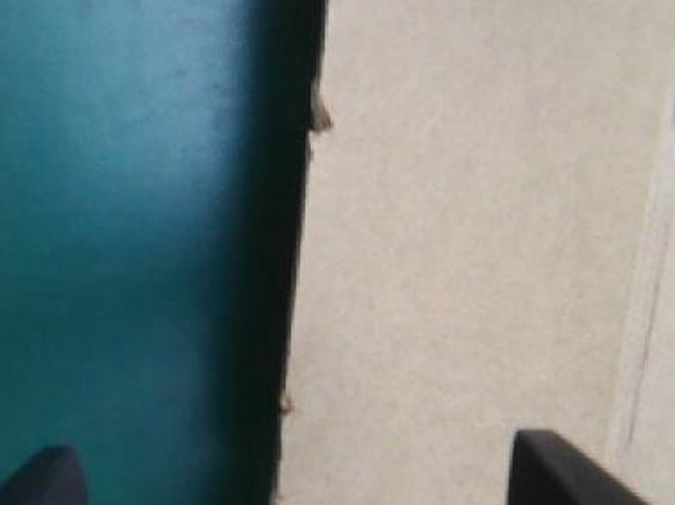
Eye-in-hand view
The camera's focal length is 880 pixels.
Q1. Estimate the camera's range to point column 486, row 422. A rough figure will do. Reply in plain English.
A1. It's roughly 22 cm from the lens.

Q2. What distance separates point column 511, row 438 from the camera? A rough figure will do. Reply in plain English.
A2. Somewhere near 22 cm.

Q3. is point column 600, row 131 closer than 9 cm to the camera
A3. Nope

Q4. Which would the camera see as farther away: point column 622, row 173 or point column 150, row 307? Reply in plain English.
A4. The more distant is point column 622, row 173.

Q5. How far into the scene is point column 140, row 279, counting from the camera? A rough figure will do. Reply in plain English.
A5. Estimated at 19 cm.

